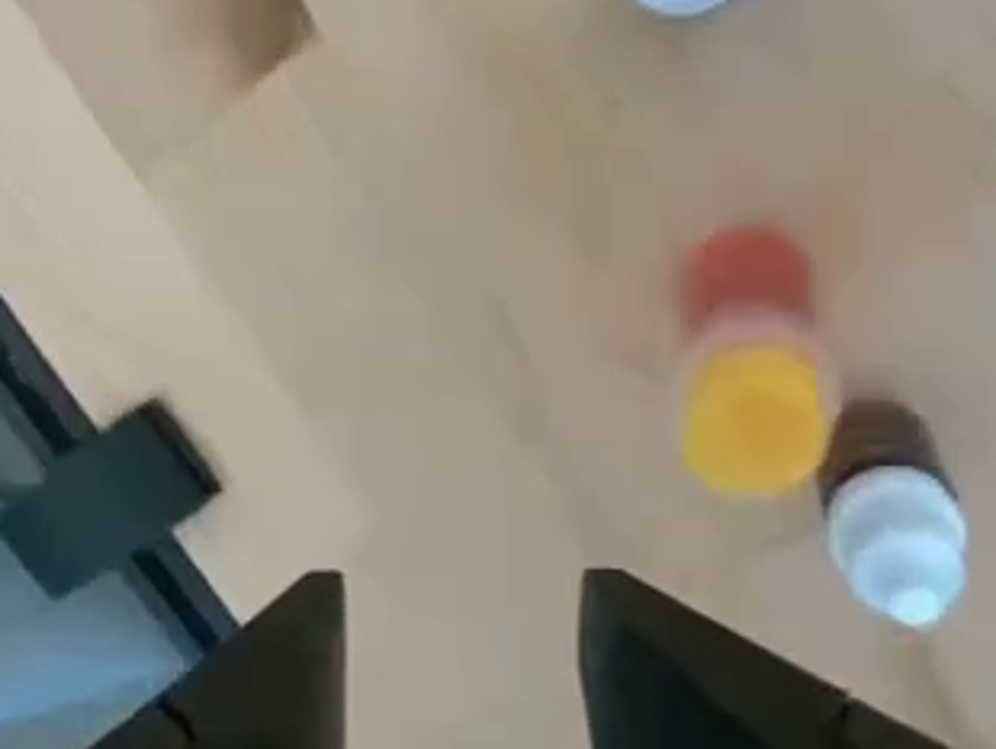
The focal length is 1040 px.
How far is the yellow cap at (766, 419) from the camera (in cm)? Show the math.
Physical span ≈ 1.7 cm
Endpoints: (682, 419), (827, 419)
Span in pixels = 827 - 682 = 145 px
Distance from the camera = focal length × physical span / span in pixels = 1040 × 1.7 / 145 = 12.2 cm
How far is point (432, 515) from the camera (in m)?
0.213
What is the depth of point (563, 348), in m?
0.190
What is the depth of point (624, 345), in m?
0.186
